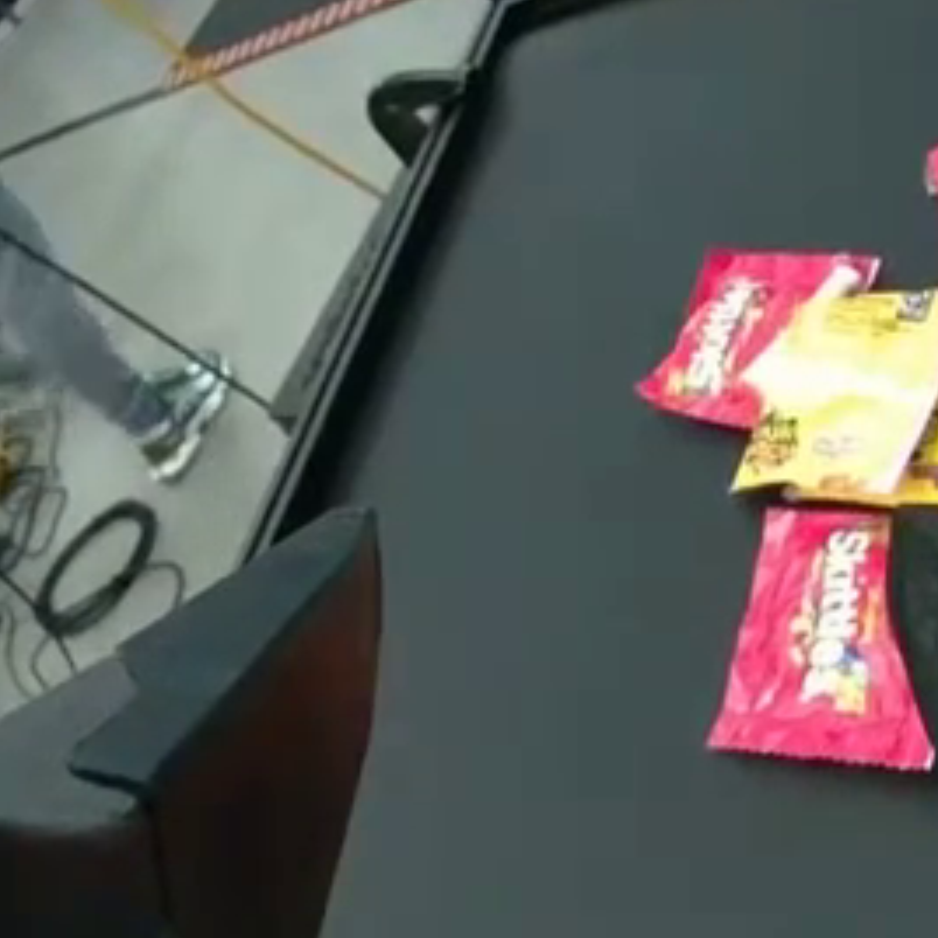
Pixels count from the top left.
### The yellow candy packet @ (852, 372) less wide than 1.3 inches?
No.

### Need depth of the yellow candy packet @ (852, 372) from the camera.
37.9 centimeters.

